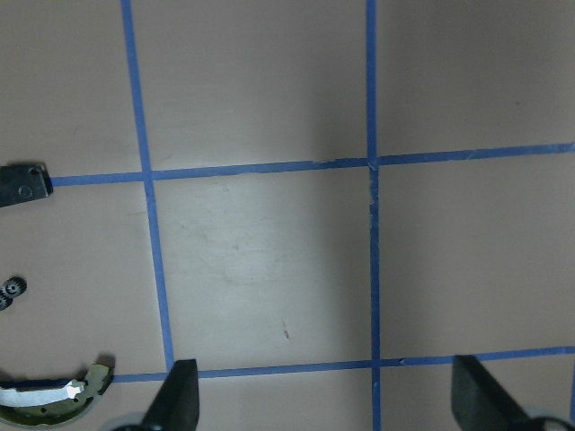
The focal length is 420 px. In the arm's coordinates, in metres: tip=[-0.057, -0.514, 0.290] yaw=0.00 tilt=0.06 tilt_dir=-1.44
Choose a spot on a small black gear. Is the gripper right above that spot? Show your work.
Small black gear: pixel (13, 287)
Where the gripper would land: (301, 223)
Gap right in the image ≈ -0.323 m
Gap up in the image ≈ -0.066 m
Image right, in the arm's axes = (cos(yaw), sin(yaw)) = (cos(0.00), sin(0.00)) = (1.000, 0.000)
Image up, in the arm's axes = (-sin(yaw), cos(yaw)) = (0.000, 1.000)
Move = gap right × image right + gap up × image up = -0.323 × (1.000, 0.000) + (-0.066) × (0.000, 1.000) = (-0.323, -0.066) m
New position = tip + move = (-0.057, -0.514) + (-0.323, -0.066) = (-0.380, -0.580) m
Distance to move = √((-0.323)² + (-0.066)²) = 0.330 m
Lined up (within 0.02 m)? 0.330 ≥ 0.02, so no
